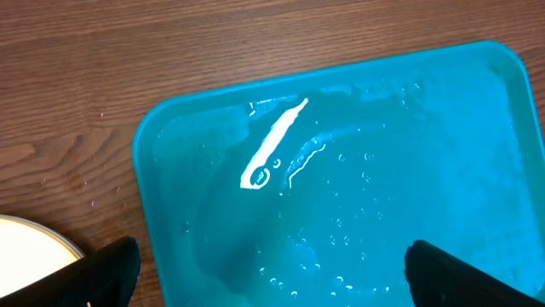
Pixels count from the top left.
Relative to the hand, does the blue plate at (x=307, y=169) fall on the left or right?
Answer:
Confirmed: right.
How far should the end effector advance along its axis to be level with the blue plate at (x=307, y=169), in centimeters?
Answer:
16.7 cm.
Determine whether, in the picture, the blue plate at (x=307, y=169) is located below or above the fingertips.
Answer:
In the picture, the blue plate at (x=307, y=169) is above the fingertips.
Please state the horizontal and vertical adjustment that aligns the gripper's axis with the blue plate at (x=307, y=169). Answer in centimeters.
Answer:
It's 3.4 cm to the right and 6.0 cm down in the gripper's frame.
